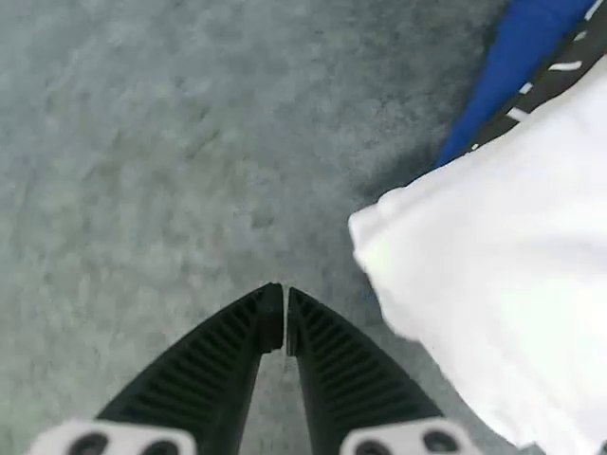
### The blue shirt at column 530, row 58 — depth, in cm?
Around 18.5 cm.

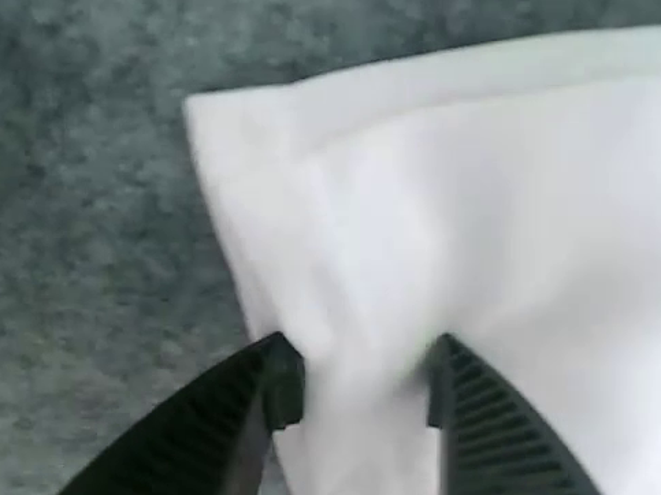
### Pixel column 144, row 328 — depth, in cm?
Around 11.8 cm.

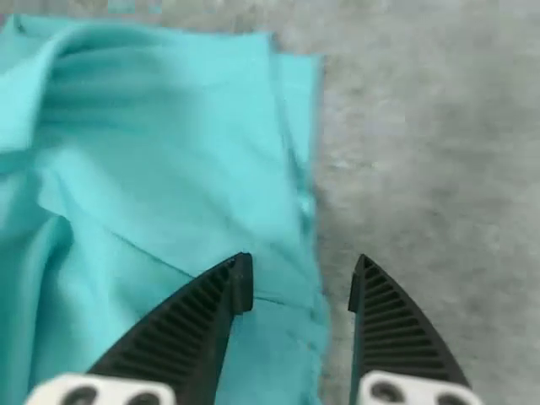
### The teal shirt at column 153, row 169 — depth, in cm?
Around 13.9 cm.

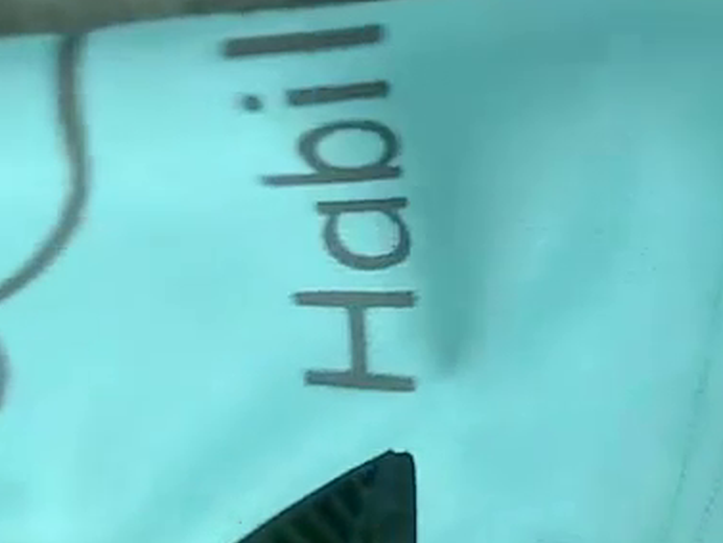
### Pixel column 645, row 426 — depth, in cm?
Around 13.9 cm.

